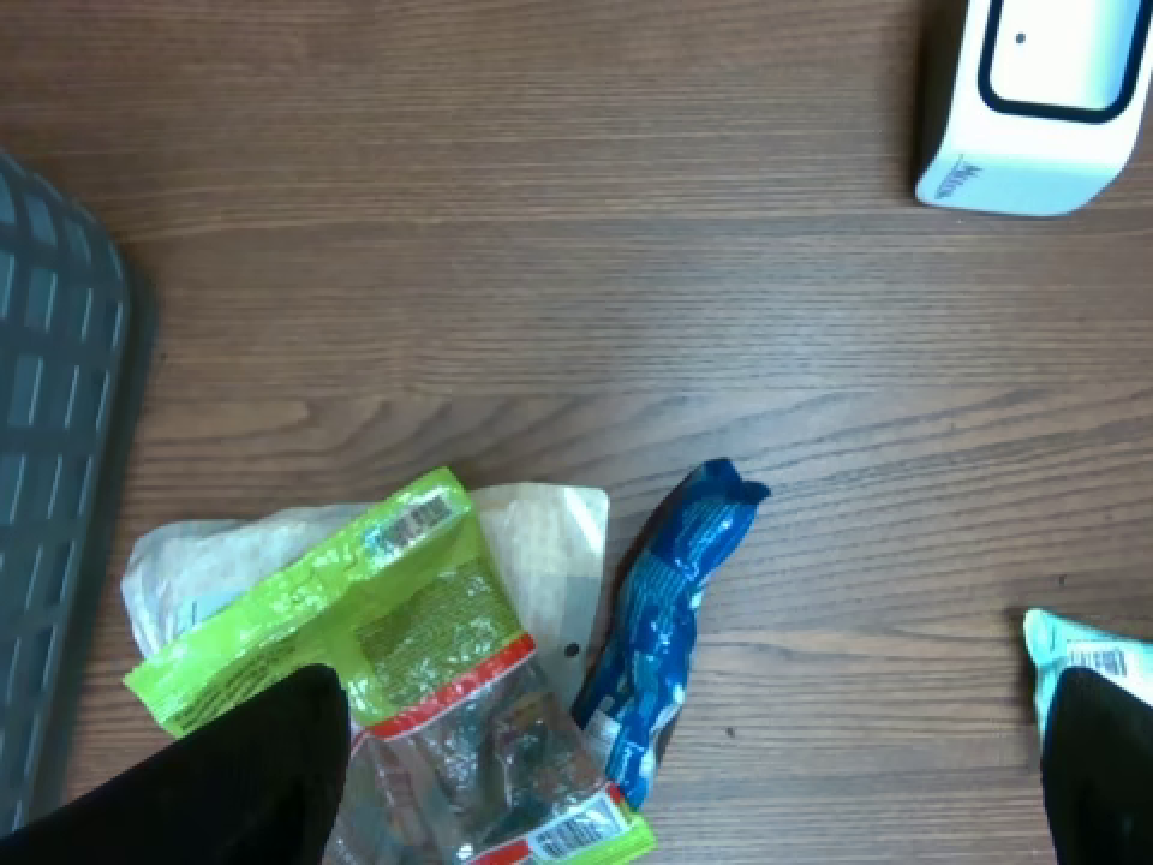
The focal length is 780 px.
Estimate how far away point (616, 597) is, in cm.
39.1
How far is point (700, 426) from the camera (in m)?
0.40
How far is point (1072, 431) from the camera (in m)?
0.41
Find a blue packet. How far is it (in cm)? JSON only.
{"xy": [637, 688], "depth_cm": 34.9}
